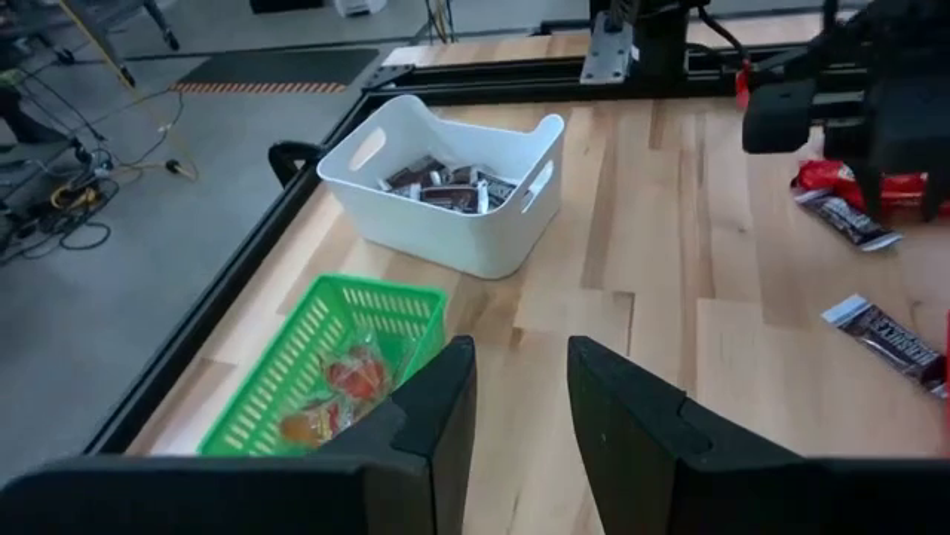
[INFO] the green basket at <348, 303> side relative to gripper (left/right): Left
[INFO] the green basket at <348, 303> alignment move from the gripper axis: 114 millimeters to the left, 97 millimeters down
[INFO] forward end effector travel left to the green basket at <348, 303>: 249 millimeters
